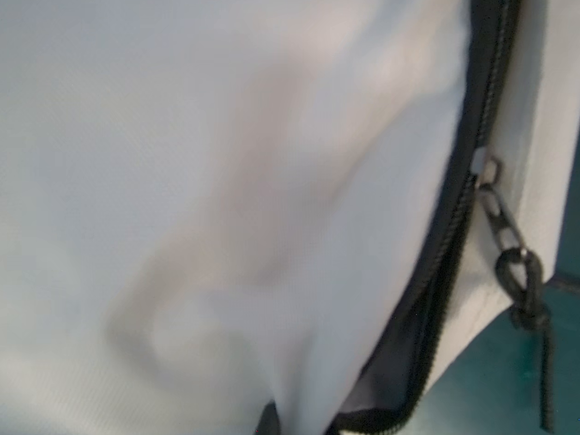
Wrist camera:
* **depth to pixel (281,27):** 8.8 cm.
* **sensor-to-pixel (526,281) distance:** 9.1 cm.
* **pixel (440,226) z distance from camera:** 9.0 cm.
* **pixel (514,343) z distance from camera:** 10.2 cm.
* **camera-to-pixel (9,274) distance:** 9.6 cm.
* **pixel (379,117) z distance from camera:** 9.1 cm.
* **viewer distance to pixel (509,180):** 9.1 cm.
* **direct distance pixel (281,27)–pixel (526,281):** 10.0 cm.
